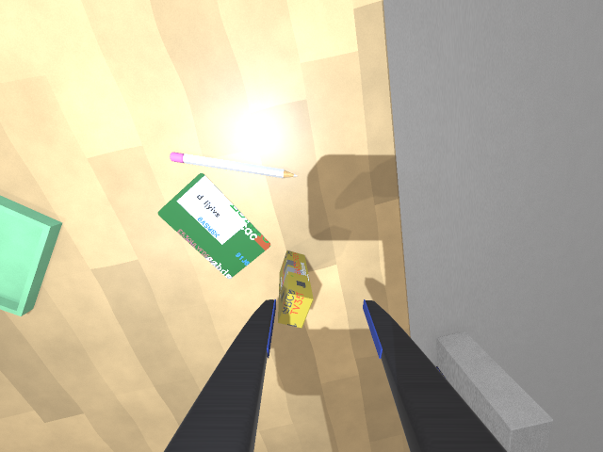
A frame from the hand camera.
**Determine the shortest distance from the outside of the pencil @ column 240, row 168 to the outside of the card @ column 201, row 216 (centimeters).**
0.7

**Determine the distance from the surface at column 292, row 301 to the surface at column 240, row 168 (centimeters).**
11.0

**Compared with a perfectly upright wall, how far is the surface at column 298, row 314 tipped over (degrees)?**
90

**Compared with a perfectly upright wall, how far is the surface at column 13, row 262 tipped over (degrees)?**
90

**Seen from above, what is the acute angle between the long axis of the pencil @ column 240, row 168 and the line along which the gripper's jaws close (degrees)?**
9

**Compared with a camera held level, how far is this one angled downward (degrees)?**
72

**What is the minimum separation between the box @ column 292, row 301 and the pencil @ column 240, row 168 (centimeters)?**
6.6

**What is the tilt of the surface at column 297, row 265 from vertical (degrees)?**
0

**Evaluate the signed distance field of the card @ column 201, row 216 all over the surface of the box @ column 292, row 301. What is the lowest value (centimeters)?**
1.6

